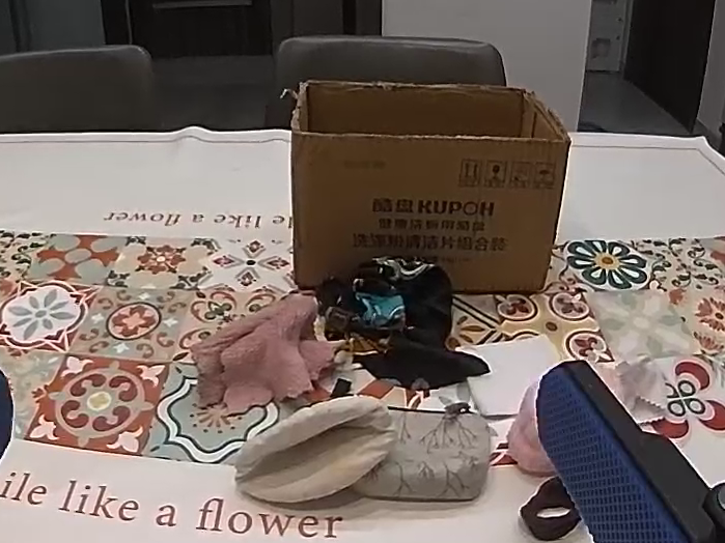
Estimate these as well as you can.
If the grey pouch near (427, 460) were exchanged with the beige pouch near (313, 450), would the grey pouch near (427, 460) have to travel rightward in the camera's view?
No.
To drag the grey pouch near (427, 460) away from the beige pouch near (313, 450), should I pull it rightward in the picture?
Yes.
